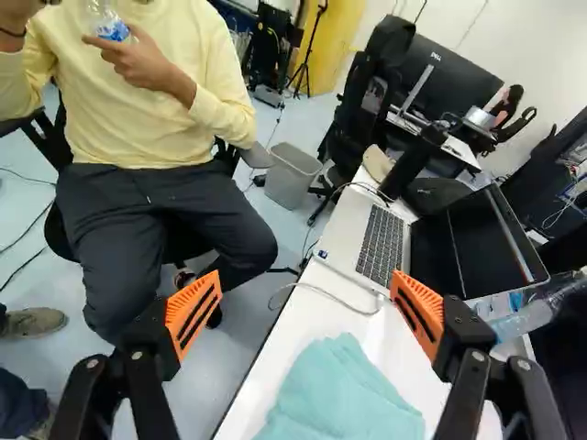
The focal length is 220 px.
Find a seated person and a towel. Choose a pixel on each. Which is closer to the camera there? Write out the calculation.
Seated person: at (151, 101), depth ≈ 50.5 cm
Towel: at (339, 394), depth ≈ 28.6 cm
Comparison: 28.6 < 50.5
Answer: towel
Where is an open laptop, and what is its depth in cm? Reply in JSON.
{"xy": [384, 243], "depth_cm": 54.2}
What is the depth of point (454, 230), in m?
0.50
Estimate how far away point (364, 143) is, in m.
1.27
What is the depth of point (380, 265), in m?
0.49
